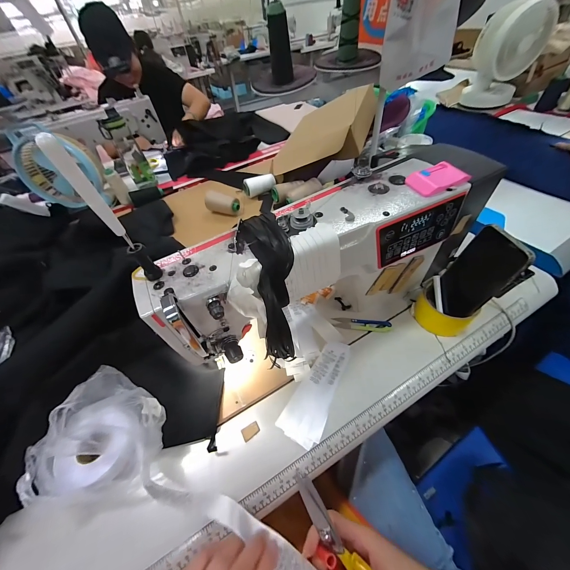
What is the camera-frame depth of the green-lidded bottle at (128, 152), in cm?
83.7
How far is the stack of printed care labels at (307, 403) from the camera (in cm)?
39.0
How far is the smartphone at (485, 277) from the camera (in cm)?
36.9
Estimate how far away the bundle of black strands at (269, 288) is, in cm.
29.0
